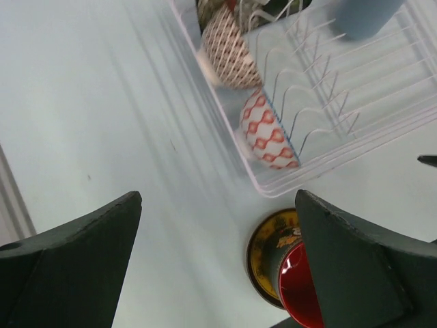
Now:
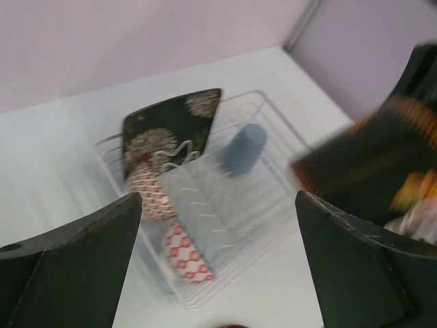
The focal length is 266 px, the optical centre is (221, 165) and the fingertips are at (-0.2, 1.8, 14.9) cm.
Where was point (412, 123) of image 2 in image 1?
out of view
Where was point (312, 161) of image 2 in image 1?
out of view
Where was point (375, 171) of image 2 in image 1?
out of view
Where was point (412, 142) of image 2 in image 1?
out of view
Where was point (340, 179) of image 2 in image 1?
out of view
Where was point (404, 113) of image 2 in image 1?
out of view
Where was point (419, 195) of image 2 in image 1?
out of view
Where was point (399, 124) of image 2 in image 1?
out of view
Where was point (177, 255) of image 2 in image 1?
[257, 132]
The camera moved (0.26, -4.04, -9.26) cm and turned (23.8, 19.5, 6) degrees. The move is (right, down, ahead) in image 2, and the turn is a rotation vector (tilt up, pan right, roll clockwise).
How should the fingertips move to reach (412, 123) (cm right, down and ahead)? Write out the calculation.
In image 1: out of view, so can't triangulate
Depth ≈ 19.1 cm
Right of the camera ≈ 13.9 cm
Down from the camera ≈ -3.0 cm
Offset = (right, down, depth) - fingertips = (13.9, -3.0, 19.1) - (-0.2, 1.8, 14.9) = (14.1, -4.8, 4.2) cm
Between the fingers? no
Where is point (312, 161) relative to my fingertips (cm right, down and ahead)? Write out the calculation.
In image 1: out of view, so can't triangulate
Depth ≈ 22.2 cm
Right of the camera = (x - centre x) * depth / focal length = (312 - 221) * 22.2 / 266 = 7.6 cm
Down from the camera = (y - centre y) * depth / focal length = (161 - 165) * 22.2 / 266 = -0.3 cm
Offset = (right, down, depth) - fingertips = (7.6, -0.3, 22.2) - (-0.2, 1.8, 14.9) = (7.8, -2.1, 7.3) cm
Between the fingers? no
